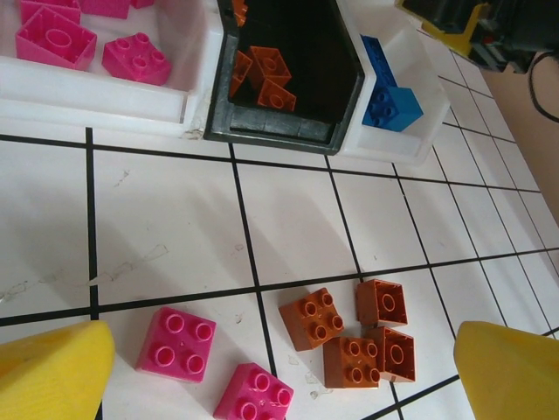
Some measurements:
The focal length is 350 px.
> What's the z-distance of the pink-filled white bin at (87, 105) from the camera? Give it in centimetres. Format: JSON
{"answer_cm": 18.6}
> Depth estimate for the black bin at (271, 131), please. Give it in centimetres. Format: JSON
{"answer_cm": 25.3}
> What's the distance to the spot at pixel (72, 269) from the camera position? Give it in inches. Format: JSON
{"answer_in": 7.2}
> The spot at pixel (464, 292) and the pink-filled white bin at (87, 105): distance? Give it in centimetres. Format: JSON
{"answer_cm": 37.3}
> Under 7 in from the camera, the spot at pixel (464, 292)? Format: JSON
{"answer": false}
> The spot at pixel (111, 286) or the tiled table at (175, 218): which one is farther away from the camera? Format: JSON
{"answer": "tiled table at (175, 218)"}
